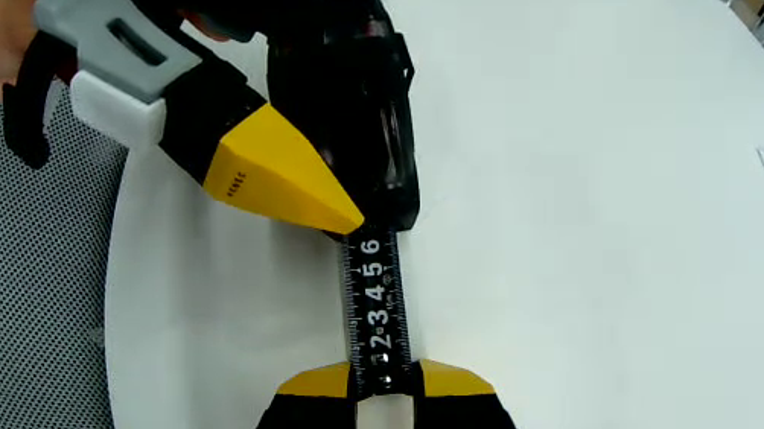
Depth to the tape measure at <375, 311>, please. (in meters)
0.119 m, roughly.

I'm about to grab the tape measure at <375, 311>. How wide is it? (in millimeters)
Roughly 23 mm.

